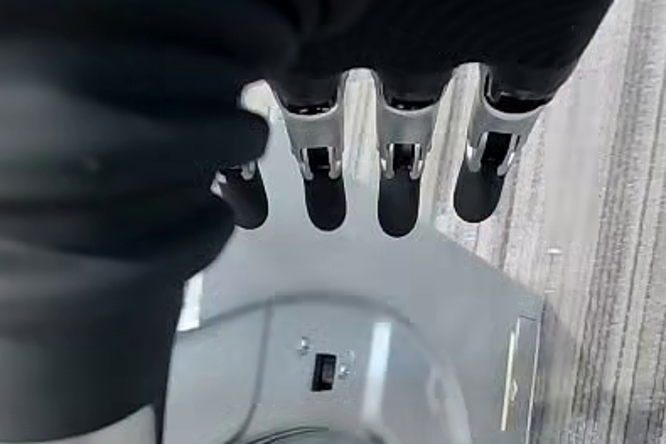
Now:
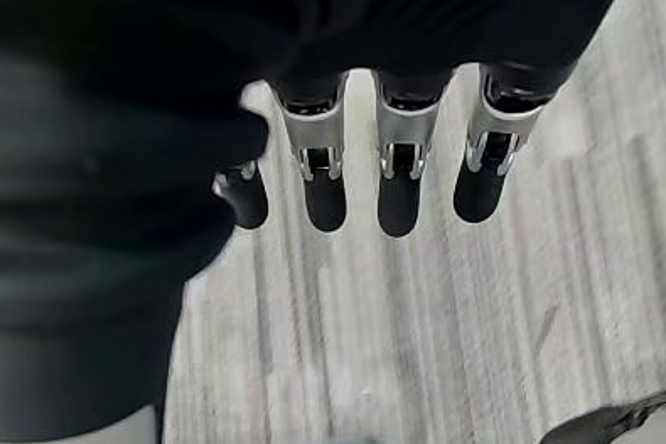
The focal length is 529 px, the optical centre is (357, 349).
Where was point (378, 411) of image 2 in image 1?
[562, 276]
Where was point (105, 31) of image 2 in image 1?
on the gripper
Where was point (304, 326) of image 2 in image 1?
hidden
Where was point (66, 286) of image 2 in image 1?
on the gripper
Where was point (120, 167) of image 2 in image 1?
on the gripper
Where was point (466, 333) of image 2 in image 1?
out of view
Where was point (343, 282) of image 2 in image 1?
[564, 120]
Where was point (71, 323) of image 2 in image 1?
on the gripper
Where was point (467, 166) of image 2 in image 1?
on the gripper
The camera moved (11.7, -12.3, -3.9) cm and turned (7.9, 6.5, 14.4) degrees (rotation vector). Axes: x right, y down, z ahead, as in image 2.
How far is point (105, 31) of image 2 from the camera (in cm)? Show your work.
Match in image 1: it moves with the camera, so can't triangulate
Depth ≈ 5.1 cm
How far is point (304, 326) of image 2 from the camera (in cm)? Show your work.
Match in image 1: hidden, so can't triangulate
Depth ≈ 69.3 cm
